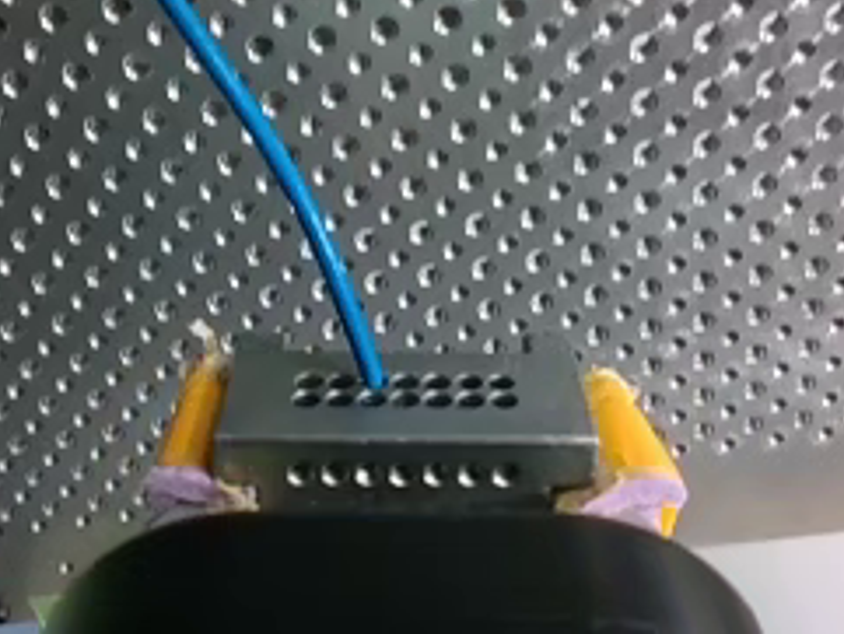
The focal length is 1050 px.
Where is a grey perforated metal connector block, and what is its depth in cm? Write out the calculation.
Pixel: (474, 432)
Edges: (222, 423), (590, 423)
Size in the image = 590 − 222 = 368 px
Physical size ≈ 3.9 cm
Depth = focal length × physical size ÷ size in the image = 1050 × 3.9 ÷ 368 = 11.1 cm
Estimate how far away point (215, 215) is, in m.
0.371
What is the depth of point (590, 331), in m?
0.408
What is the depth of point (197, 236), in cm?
37.6
